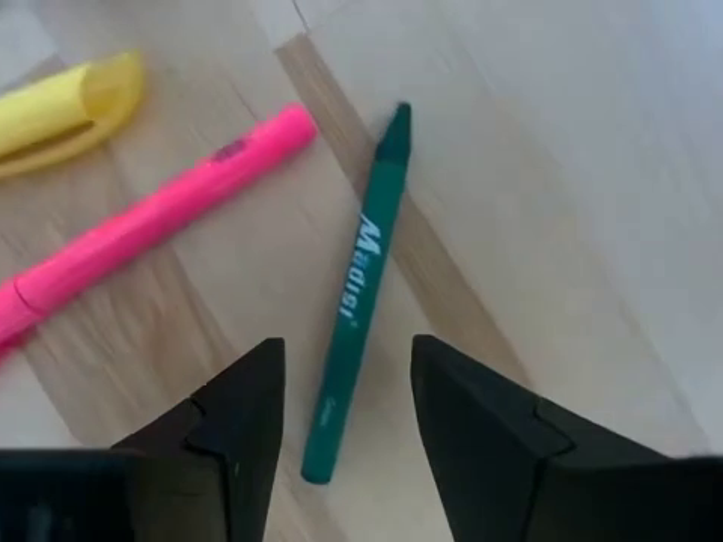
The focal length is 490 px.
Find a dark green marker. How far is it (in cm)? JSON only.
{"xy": [356, 309], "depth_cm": 11.1}
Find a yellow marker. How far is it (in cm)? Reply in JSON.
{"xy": [2, 128], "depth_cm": 10.6}
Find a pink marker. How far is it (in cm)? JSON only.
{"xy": [62, 271], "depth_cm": 11.0}
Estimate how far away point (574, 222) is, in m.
0.11
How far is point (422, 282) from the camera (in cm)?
11.5
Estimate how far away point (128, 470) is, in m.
0.04
